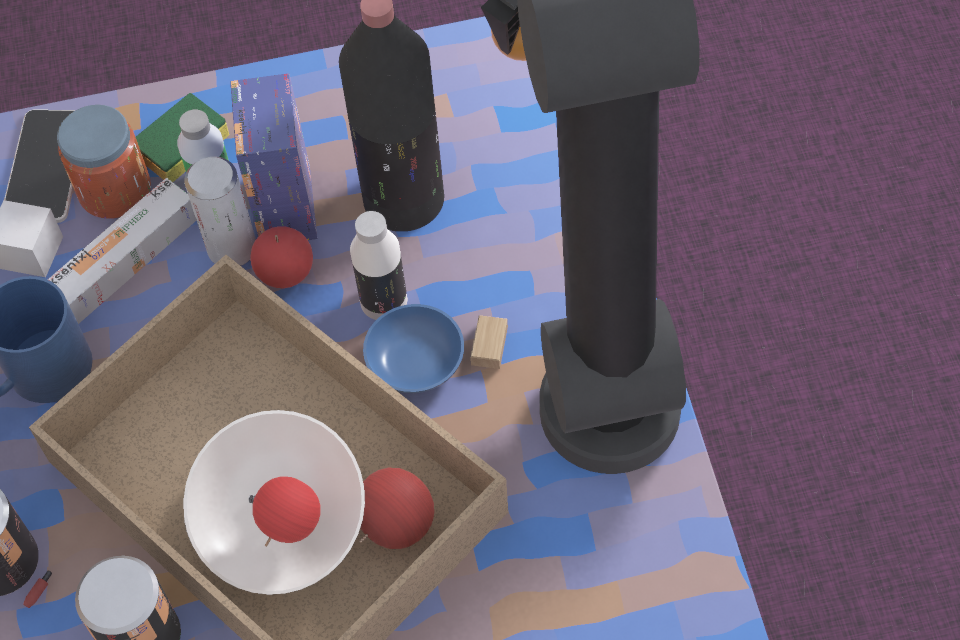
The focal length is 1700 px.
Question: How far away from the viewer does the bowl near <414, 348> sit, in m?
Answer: 1.73

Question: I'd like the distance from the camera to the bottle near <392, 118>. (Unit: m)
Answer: 1.64

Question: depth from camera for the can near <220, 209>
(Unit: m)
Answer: 1.70

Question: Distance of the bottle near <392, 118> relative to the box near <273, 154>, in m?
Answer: 0.13

